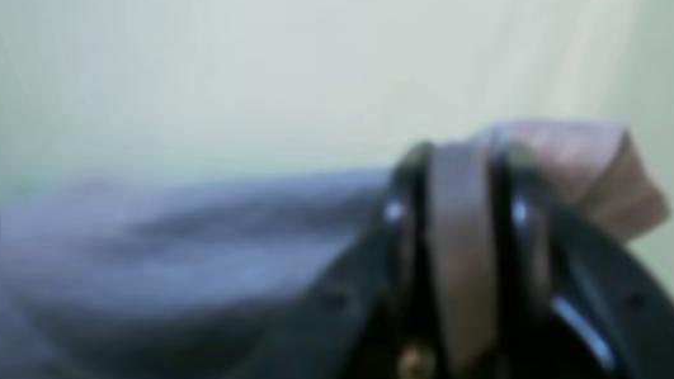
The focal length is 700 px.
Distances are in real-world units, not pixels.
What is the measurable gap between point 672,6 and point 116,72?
0.217m

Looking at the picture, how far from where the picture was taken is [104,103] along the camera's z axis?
0.277m

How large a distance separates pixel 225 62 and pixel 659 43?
0.167 metres

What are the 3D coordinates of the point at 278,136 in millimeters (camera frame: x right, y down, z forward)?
(-19, -18, 261)

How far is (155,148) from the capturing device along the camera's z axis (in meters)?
0.265

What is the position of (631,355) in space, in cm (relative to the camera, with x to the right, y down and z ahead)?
(3.0, 1.7, 6.7)

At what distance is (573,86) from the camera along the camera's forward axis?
25.5cm

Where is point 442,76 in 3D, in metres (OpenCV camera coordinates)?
(0.041, -0.042, 0.265)

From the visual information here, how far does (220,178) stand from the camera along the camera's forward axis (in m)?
0.255

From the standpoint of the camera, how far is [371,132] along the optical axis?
256 millimetres

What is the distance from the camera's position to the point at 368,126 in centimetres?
25.8

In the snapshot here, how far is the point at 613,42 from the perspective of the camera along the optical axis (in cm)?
26.3

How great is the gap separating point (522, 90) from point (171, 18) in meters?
0.138

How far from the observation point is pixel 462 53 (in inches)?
10.60

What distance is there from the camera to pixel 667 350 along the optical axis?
0.220 ft
